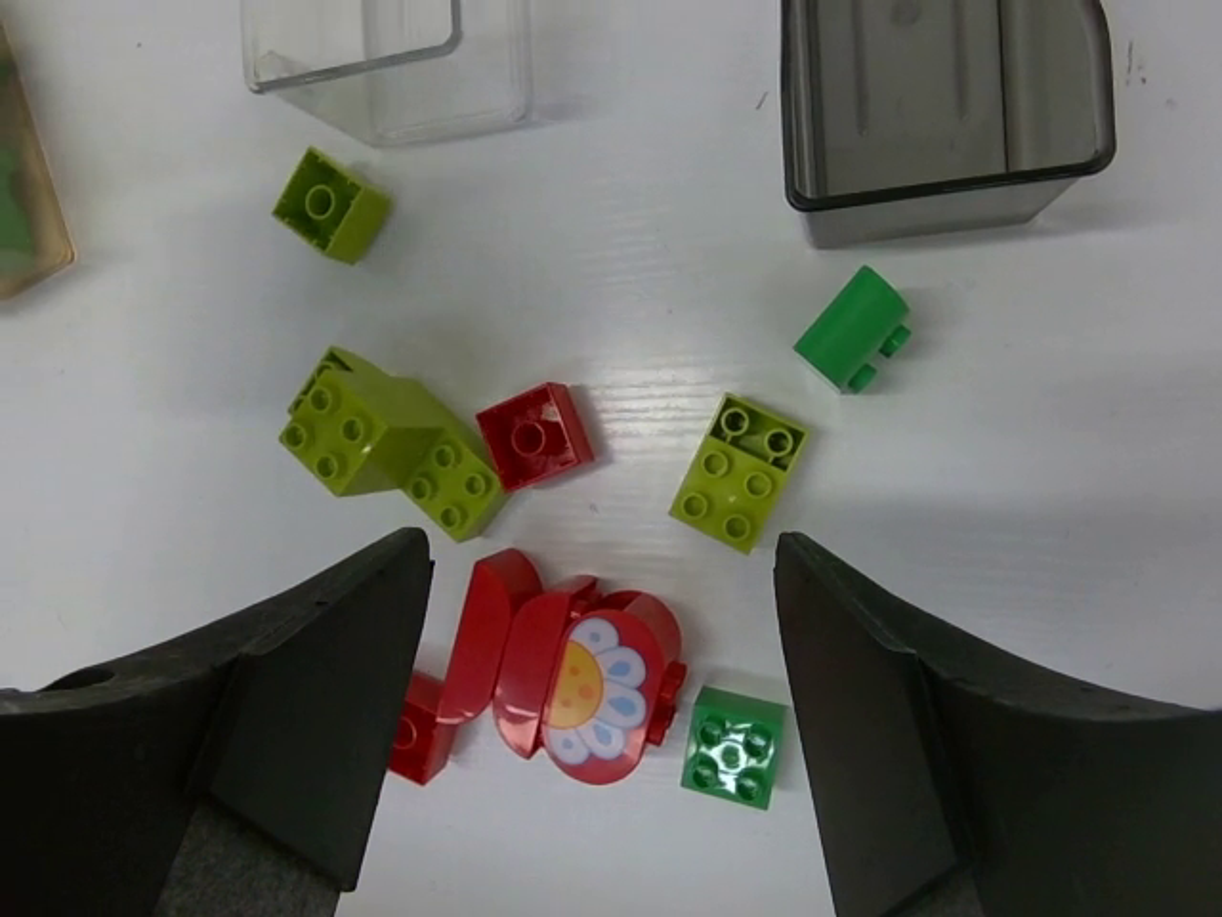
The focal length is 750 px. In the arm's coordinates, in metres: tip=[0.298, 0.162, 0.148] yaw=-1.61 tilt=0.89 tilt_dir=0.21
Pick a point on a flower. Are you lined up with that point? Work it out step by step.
Flower: pixel (596, 705)
Going straight down, the gripper lands at: (711, 504)
Error right in the image: about -0.037 m
Error up in the image: about -0.070 m
Image right, in the arm's axes = (cos(yaw), sin(yaw)) = (cos(-1.61), sin(-1.61)) = (-0.039, -0.999)
Image up, in the arm's axes = (-sin(yaw), cos(yaw)) = (0.999, -0.039)
Move = error right * image right + error up * image up = -0.037 * (-0.039, -0.999) + (-0.070) * (0.999, -0.039) = (-0.068, 0.040) m
Goal = tip + move = (0.298, 0.162) + (-0.068, 0.040) = (0.230, 0.202) m
Distance to move = sqrt((-0.068)^2 + 0.040^2) = 0.079 m
Lined up (within 0.02 m)? 0.079 >= 0.02, so no
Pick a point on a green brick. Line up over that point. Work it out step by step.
Green brick: pixel (732, 763)
Going straight down, the gripper lands at: (711, 504)
Error right in the image: about 0.008 m
Error up in the image: about -0.090 m
Image right, in the arm's axes = (cos(yaw), sin(yaw)) = (cos(-1.61), sin(-1.61)) = (-0.039, -0.999)
Image up, in the arm's axes = (-sin(yaw), cos(yaw)) = (0.999, -0.039)
Move = error right * image right + error up * image up = 0.008 * (-0.039, -0.999) + (-0.090) * (0.999, -0.039) = (-0.090, -0.004) m
Goal = tip + move = (0.298, 0.162) + (-0.090, -0.004) = (0.208, 0.158) m
Distance to move = sqrt((-0.090)^2 + (-0.004)^2) = 0.090 m
Lined up before moving (within 0.02 m)? 0.090 >= 0.02, so no
